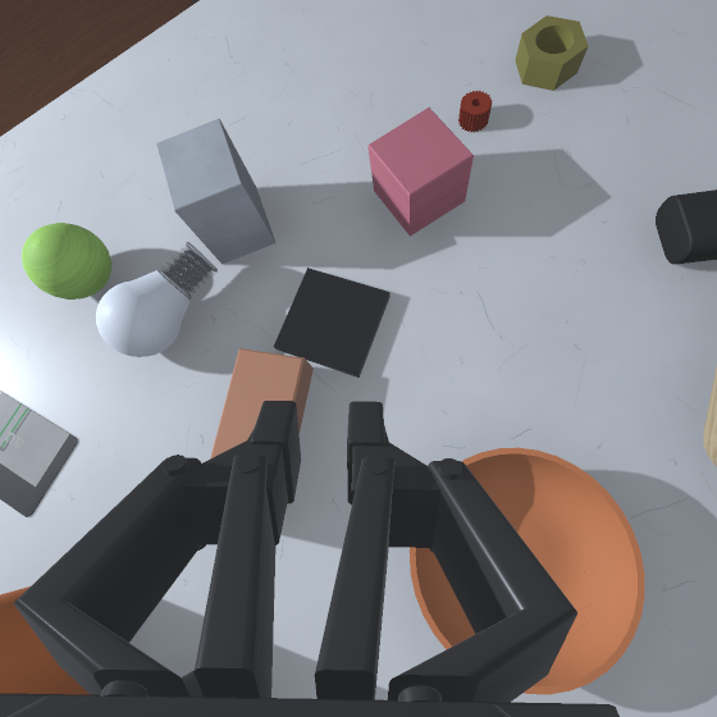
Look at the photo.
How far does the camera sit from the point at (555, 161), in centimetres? Roughly 28.9 cm.
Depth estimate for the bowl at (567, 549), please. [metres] Roughly 0.223 m.
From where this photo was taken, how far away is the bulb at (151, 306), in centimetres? Roughly 25.1 cm.
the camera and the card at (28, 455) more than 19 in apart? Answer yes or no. No.
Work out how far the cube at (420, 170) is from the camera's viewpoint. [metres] Roughly 0.248 m.
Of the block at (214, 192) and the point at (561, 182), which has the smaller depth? The block at (214, 192).
